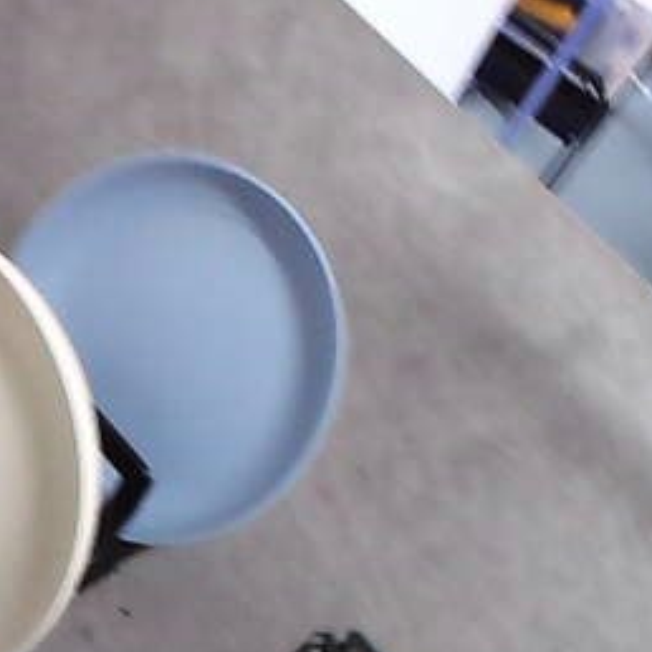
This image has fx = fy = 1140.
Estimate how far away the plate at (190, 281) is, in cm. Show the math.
True size ≈ 19.1 cm
Edges: (132, 158), (268, 504)
Size in the image = √((268 - 132)² + (504 - 158)²) = 372 px
Distance = focal length · true size / size in the image = 1140 · 19.1 / 372 = 58.5 cm
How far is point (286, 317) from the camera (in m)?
0.58
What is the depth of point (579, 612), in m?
0.73
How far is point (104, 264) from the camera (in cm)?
60.9
